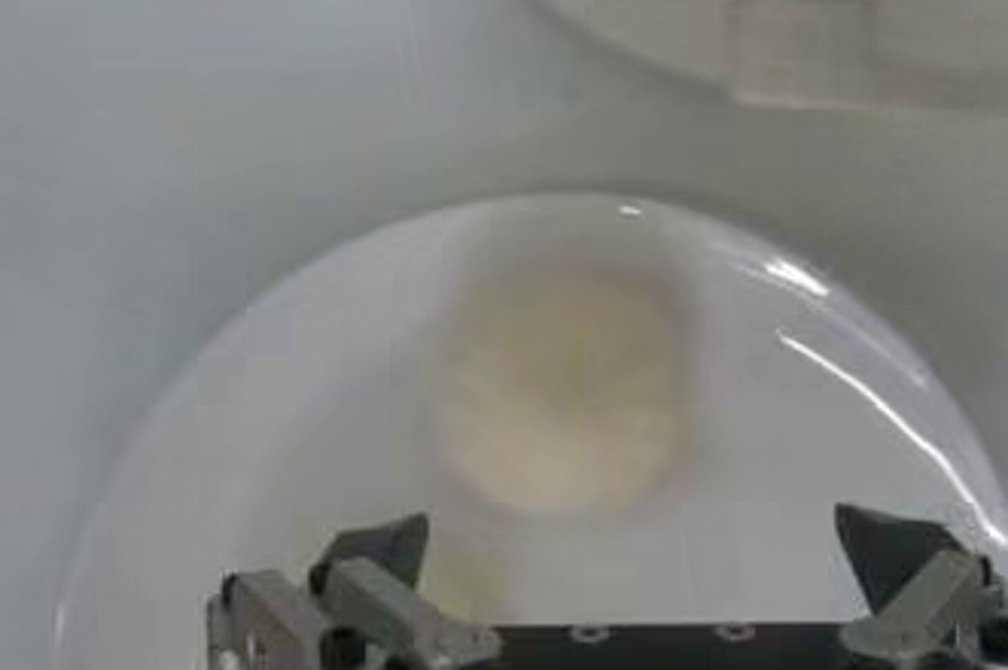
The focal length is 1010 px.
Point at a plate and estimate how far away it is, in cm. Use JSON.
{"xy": [284, 452], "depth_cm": 31.5}
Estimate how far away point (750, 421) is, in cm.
33.3
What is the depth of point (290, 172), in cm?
33.3
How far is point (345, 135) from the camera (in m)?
0.335
